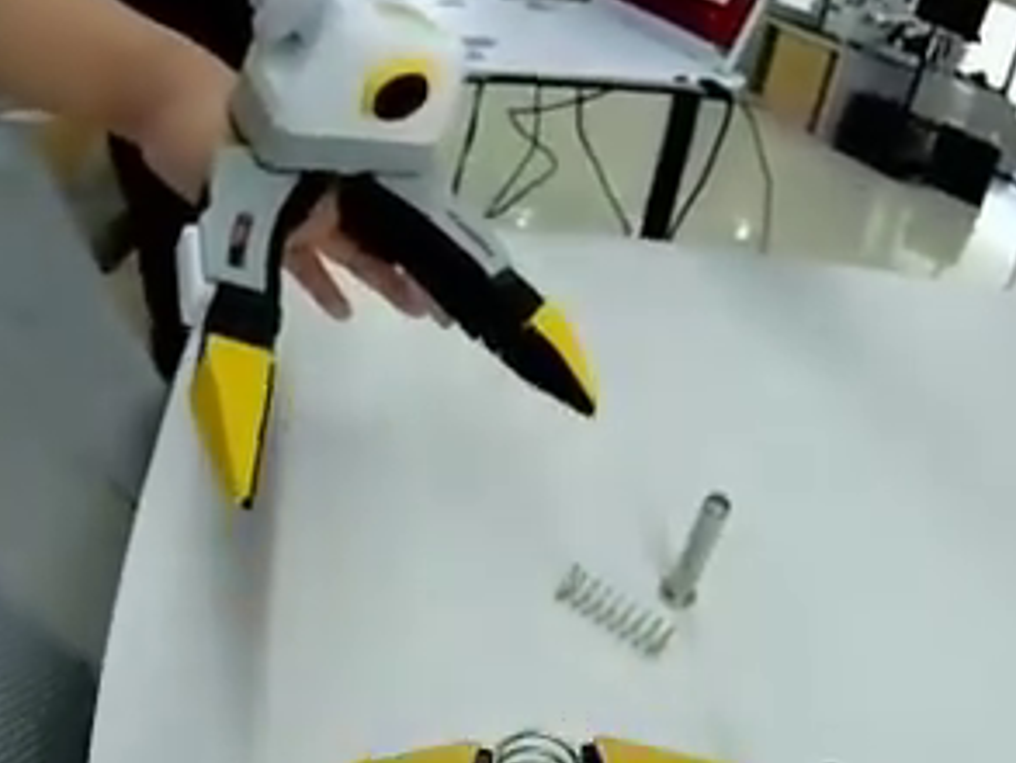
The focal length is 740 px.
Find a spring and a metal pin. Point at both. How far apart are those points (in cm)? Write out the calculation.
Spring: at (587, 594), depth: about 30.6 cm
Metal pin: at (677, 587), depth: about 30.7 cm
Gap across the image: about 4.0 cm
Depth gap = 30.7 - 30.6 = 0.1 cm
Distance = sqrt(gap across the image^2 + depth gap^2) = sqrt(4.0^2 + 0.1^2) = 4.0 cm
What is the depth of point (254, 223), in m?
0.232
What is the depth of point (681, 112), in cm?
80.3
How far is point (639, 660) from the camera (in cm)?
28.6
